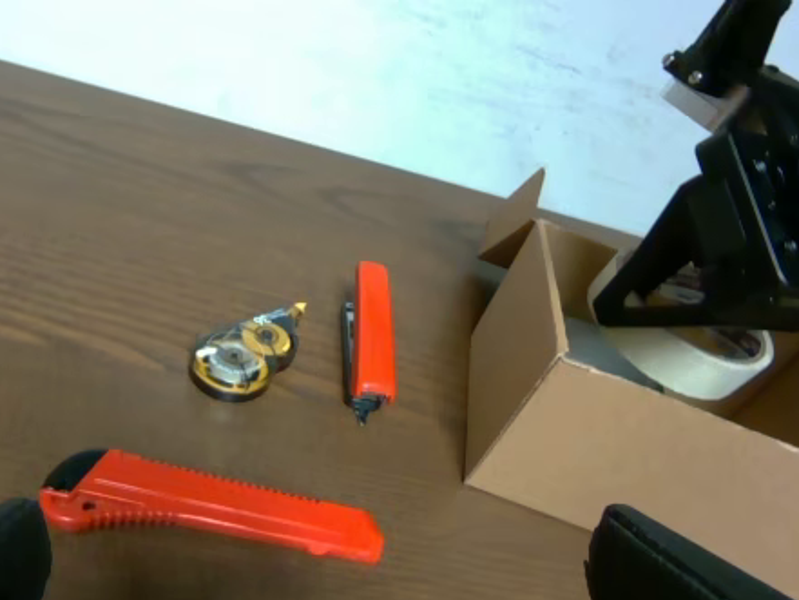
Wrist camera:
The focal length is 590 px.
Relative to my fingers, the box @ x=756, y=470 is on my right.
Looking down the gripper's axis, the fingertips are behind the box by 128mm.
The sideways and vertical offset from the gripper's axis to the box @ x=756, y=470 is 190mm to the right and 94mm down.
